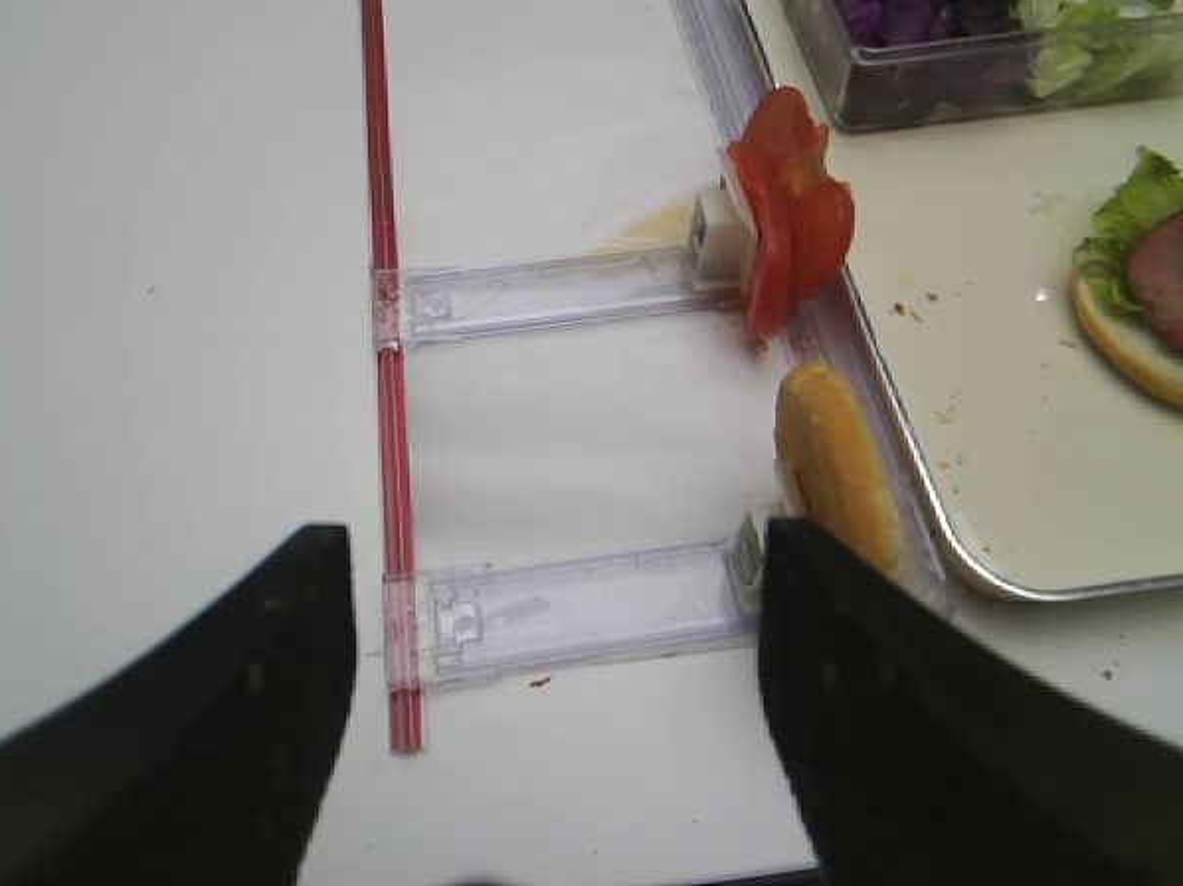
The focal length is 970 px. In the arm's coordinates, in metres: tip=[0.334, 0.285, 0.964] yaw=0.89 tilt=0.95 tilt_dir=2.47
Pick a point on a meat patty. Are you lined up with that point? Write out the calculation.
Meat patty: at (1154, 267)
Going straight down, the gripper lands at: (556, 836)
Error right in the image ~ 0.229 m
Error up in the image ~ 0.191 m
Image right, in the arm's axes = (cos(yaw), sin(yaw)) = (cos(0.89), sin(0.89)) = (0.629, 0.777)
Image up, in the arm's axes = (-sin(yaw), cos(yaw)) = (-0.777, 0.629)
Move = error right * image right + error up * image up = 0.229 * (0.629, 0.777) + 0.191 * (-0.777, 0.629) = (-0.004, 0.298) m
Target = tip + move = (0.334, 0.285) + (-0.004, 0.298) = (0.330, 0.583) m
Distance to move = sqrt((-0.004)**2 + 0.298**2) = 0.298 m
Lined up (within 0.02 m)? 0.298 >= 0.02, so no
